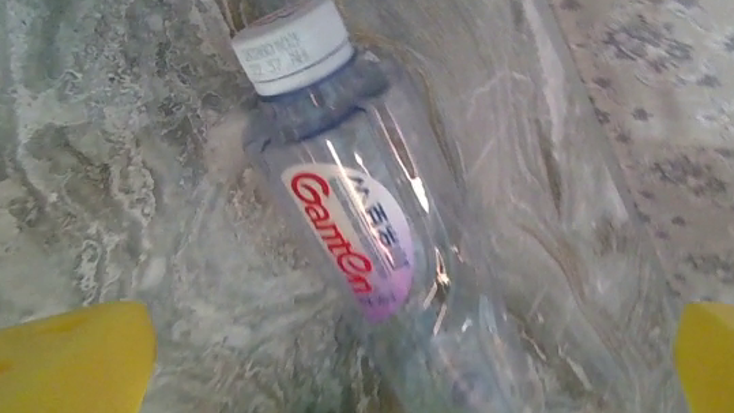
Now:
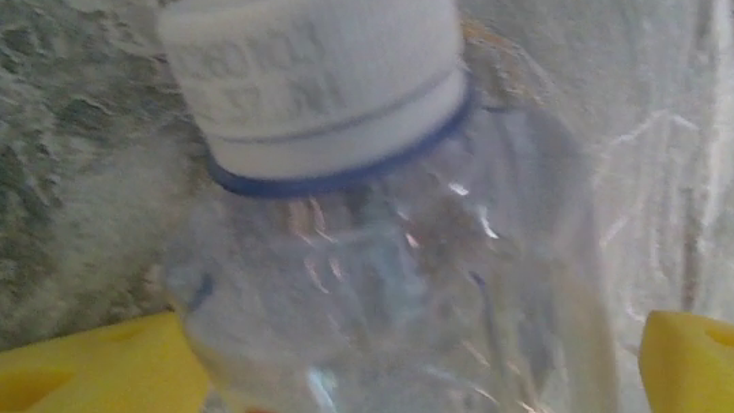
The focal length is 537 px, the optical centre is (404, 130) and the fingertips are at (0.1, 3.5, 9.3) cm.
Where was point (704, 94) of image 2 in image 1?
[530, 57]
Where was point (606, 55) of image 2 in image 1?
[458, 42]
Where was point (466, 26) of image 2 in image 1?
[373, 37]
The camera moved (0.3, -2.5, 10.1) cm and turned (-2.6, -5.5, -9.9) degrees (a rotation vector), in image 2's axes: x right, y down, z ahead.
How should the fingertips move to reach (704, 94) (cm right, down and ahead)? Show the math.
Match in image 1: (530, 57)
Lens distortion: small
Corrected for the turn = (530, 57) rotated by (2.6, 5.5, 9.9) degrees = (600, 58)
Shift in x = 600 - 704 = -104 px
Pixels from centre = 600 - 404 = 196 px
Depth = (focal length * move right - pixels from centre * move ahead) / shift = (537 * 0.3 - 196 * 10.1) / (-104) = (161.1 - 1979.6) / (-104) = -1818.5 / (-104) = 17.5 cm
Right of the camera = (x - centre x) * depth / focal length = (704 - 404) * 17.5 / 537 = 9.8 cm
Down from the camera = (y - centre y) * depth / focal length = (94 - 130) * 17.5 / 537 = -1.2 cm
From the fingertips = (right, down, depth) - fingertips = (9.8, -1.2, 17.5) - (0.1, 3.5, 9.3) = (9.7, -4.7, 8.2) cm
Is that point where the fingertips would close? no
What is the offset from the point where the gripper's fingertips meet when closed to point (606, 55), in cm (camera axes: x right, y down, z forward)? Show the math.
Match in image 1: (458, 42)
Lens distortion: small
Corrected for the turn = (458, 42) rotated by (2.6, 5.5, 9.9) degrees = (528, 31)
Shift in x = 528 - 606 = -78 px
Pixels from centre = 528 - 404 = 124 px
Depth = (focal length * move right - pixels from centre * move ahead) / shift = (537 * 0.3 - 124 * 10.1) / (-78) = (161.1 - 1252.4) / (-78) = -1091.3 / (-78) = 14.0 cm
Right of the camera = (x - centre x) * depth / focal length = (606 - 404) * 14.0 / 537 = 5.3 cm
Down from the camera = (y - centre y) * depth / focal length = (55 - 130) * 14.0 / 537 = -2.0 cm
From the fingertips = (right, down, depth) - fingertips = (5.3, -2.0, 14.0) - (0.1, 3.5, 9.3) = (5.2, -5.5, 4.7) cm
Is that point where the fingertips would close? no
